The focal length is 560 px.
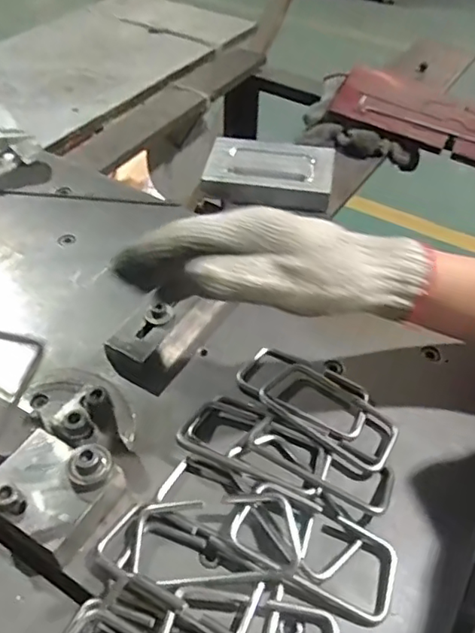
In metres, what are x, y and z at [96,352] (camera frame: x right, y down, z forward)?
(-0.118, 0.030, 0.473)

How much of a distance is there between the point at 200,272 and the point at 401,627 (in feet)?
0.803

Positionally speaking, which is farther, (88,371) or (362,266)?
(88,371)

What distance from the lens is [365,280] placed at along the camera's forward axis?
0.333 metres

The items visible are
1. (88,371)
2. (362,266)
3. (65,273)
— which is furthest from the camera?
(65,273)

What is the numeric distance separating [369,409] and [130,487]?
0.616 ft

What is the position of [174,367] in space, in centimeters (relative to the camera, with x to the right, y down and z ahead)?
(-5.3, 4.3, 46.9)

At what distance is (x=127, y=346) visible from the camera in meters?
0.458

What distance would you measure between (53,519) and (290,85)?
80.9 centimetres

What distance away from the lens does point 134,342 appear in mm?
460

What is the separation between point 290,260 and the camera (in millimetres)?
318

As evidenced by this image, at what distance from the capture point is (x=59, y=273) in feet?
1.819

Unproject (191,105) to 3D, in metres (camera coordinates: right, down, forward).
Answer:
(-0.069, -0.319, 0.850)

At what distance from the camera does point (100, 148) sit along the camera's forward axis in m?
0.732

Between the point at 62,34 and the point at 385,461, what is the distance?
0.953m

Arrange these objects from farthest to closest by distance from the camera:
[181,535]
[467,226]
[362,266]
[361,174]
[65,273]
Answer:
1. [467,226]
2. [361,174]
3. [65,273]
4. [181,535]
5. [362,266]

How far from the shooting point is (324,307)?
33.4 cm

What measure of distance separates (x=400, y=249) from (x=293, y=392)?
158 millimetres

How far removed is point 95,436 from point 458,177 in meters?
0.573

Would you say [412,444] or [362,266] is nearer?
[362,266]

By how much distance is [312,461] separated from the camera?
41.3cm

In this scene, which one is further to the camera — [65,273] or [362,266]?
[65,273]

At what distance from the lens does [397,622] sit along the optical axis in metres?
0.342
